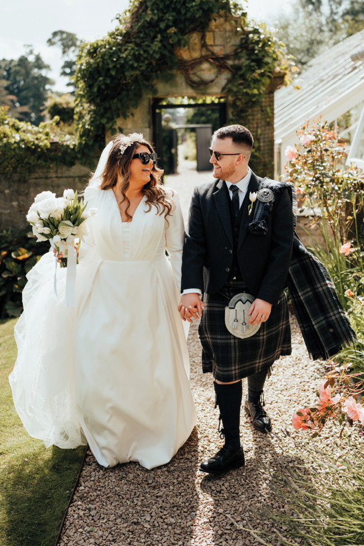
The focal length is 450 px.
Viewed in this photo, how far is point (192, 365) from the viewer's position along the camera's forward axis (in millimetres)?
4666

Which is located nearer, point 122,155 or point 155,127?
point 122,155

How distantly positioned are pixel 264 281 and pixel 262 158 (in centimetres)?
516

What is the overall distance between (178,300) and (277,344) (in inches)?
29.0

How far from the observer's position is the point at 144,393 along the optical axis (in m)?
2.93

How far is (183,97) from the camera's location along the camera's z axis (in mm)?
7486

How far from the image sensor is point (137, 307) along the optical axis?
2.94 m

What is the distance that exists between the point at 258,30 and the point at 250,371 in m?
5.97

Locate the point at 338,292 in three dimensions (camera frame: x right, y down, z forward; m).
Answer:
(1.53, 0.19, 4.37)

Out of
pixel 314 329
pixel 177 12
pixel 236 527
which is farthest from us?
pixel 177 12

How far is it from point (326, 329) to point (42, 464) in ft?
6.82

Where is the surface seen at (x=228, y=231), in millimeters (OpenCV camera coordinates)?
(273, -244, 2638)

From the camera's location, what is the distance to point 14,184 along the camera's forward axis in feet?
25.6

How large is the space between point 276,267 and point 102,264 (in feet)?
3.80

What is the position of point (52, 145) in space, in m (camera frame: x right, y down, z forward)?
(-2.19, -2.15, 7.57)

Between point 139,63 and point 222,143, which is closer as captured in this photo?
point 222,143

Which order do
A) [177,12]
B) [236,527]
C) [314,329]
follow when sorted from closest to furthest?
[236,527] < [314,329] < [177,12]

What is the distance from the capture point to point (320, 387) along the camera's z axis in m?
2.22

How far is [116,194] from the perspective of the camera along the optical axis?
304cm

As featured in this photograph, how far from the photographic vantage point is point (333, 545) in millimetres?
1737

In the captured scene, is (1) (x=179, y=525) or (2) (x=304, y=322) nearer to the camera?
(1) (x=179, y=525)

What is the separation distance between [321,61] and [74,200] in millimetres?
16186

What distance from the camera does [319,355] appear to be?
295 centimetres
